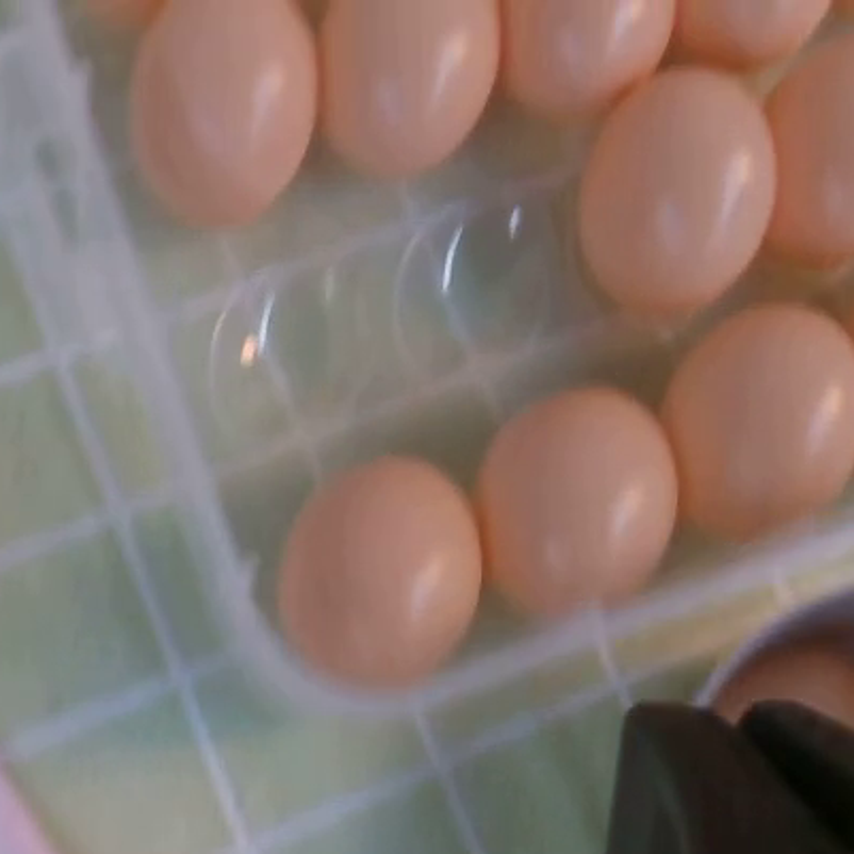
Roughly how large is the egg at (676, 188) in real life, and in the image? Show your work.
True size ≈ 5.7 cm
Edge pixels: (676, 69), (676, 314)
Apparent size = 314 - 69 = 245 px
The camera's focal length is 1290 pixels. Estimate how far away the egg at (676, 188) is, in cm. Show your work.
Distance = focal length * true size / apparent size = 1290 * 5.7 / 245 = 30.0 cm
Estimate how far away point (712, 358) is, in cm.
29.2
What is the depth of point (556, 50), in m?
0.303
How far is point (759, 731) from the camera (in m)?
0.108
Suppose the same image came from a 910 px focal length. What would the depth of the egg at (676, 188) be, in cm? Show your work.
Distance = focal length * true size / apparent size = 910 * 5.7 / 245 = 21.2 cm
